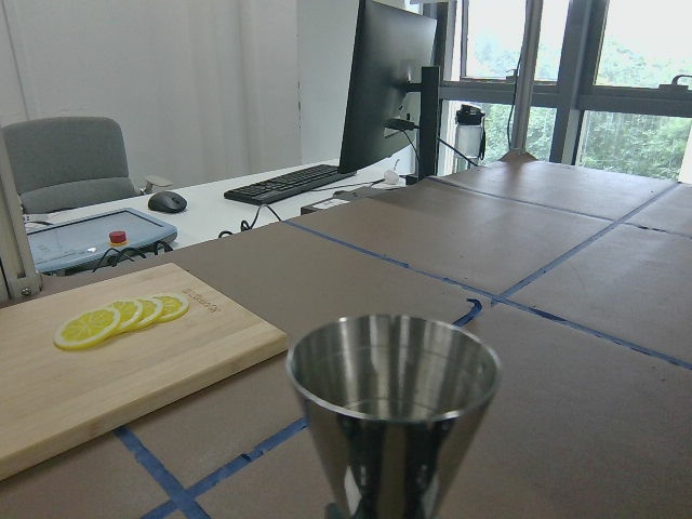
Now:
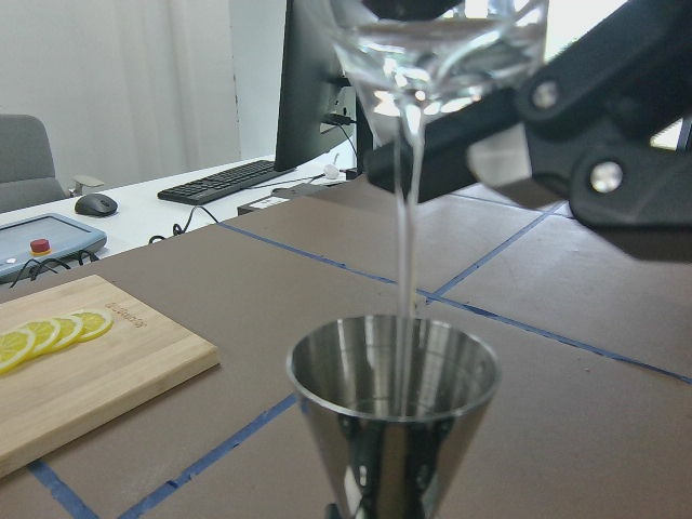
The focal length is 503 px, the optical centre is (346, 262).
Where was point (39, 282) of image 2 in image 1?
[119, 268]
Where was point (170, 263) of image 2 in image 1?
[239, 256]
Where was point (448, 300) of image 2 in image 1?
[514, 302]
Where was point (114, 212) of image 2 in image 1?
[183, 209]
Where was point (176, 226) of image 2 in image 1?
[244, 223]
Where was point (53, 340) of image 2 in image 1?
[136, 319]
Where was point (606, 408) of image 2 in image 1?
[682, 417]
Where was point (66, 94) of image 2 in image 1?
[141, 99]
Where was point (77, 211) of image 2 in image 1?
[150, 207]
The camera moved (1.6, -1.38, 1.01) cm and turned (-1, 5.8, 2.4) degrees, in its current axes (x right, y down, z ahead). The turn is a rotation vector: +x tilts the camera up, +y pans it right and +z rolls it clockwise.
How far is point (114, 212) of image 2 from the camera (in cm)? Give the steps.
Match in image 1: (183, 209)
Lens distortion: small
Without the rotation = (183, 209) rotated by (1, -5.8, -2.4) degrees = (122, 206)
Parallax in x = 122 - 114 = 8 px, too small to triangulate
Estimated depth ~ 117.9 cm
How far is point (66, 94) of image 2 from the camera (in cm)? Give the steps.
Match in image 1: (141, 99)
Lens distortion: small
Without the rotation = (141, 99) rotated by (1, -5.8, -2.4) degrees = (70, 91)
Parallax in x = 70 - 66 = 4 px, too small to triangulate
Estimated depth ~ 236.9 cm
